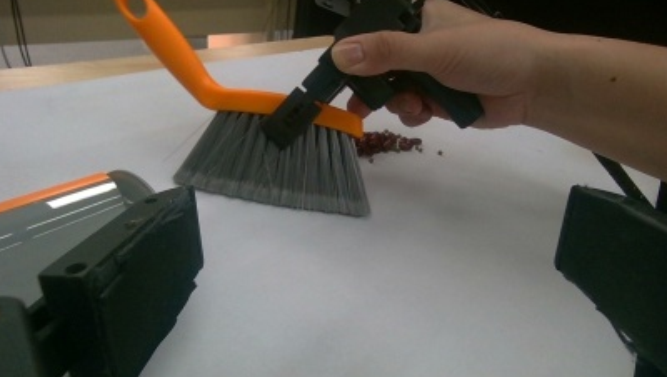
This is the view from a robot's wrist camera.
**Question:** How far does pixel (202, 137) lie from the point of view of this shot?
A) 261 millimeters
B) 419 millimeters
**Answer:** A) 261 millimeters

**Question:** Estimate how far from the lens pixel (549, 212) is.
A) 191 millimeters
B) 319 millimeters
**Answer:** B) 319 millimeters

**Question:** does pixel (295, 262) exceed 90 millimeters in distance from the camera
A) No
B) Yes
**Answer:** B) Yes

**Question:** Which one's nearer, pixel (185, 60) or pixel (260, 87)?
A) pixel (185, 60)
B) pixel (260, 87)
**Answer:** A) pixel (185, 60)

